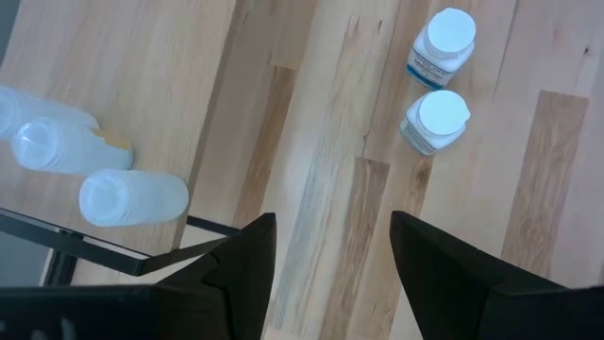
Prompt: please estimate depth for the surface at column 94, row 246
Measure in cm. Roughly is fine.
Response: about 20 cm

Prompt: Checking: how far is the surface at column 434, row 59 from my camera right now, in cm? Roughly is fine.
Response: about 28 cm

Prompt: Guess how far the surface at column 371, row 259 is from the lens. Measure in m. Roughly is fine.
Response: about 0.34 m

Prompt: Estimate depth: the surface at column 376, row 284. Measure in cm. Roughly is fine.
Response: about 34 cm

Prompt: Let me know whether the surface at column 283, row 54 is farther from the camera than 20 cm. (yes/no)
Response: yes

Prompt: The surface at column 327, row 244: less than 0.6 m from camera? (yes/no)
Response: yes

